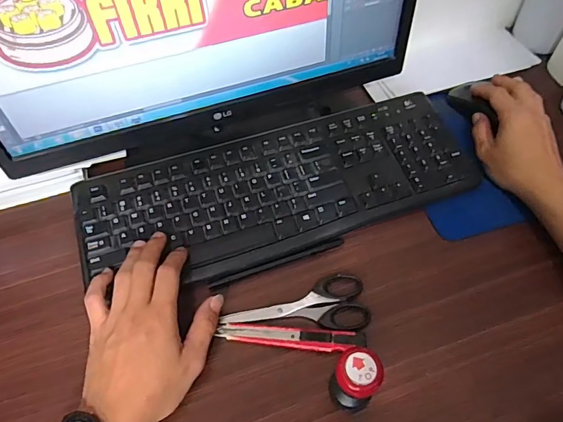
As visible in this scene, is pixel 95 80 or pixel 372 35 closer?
pixel 95 80

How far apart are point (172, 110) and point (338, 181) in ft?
0.64

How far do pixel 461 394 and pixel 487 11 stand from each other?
553mm

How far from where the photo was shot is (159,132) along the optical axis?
0.53 metres

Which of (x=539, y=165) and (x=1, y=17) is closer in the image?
(x=1, y=17)

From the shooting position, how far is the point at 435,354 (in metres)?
0.39

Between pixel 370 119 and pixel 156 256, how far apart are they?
0.30 m

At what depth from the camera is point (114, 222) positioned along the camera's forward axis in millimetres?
449

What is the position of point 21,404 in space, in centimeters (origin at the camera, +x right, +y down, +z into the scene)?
(-23.3, 17.3, 38.2)

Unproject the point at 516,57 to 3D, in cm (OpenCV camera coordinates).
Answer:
(36.3, -23.7, 66.0)

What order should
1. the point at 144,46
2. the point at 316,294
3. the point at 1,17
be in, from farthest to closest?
the point at 316,294 > the point at 144,46 > the point at 1,17

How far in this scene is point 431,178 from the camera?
488 mm

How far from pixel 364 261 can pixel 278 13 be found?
0.26 metres

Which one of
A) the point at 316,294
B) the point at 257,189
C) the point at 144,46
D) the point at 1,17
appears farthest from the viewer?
the point at 257,189

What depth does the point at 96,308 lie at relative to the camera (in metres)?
0.38

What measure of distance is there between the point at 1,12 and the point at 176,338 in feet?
0.94

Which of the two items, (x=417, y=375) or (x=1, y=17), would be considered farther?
(x=417, y=375)

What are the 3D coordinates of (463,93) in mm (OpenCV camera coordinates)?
(241, -156, 568)

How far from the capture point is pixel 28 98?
1.228ft

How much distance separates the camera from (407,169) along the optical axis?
493 millimetres

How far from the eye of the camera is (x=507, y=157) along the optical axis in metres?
0.48

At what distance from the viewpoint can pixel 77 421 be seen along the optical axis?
1.051 ft

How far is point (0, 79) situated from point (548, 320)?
533 millimetres
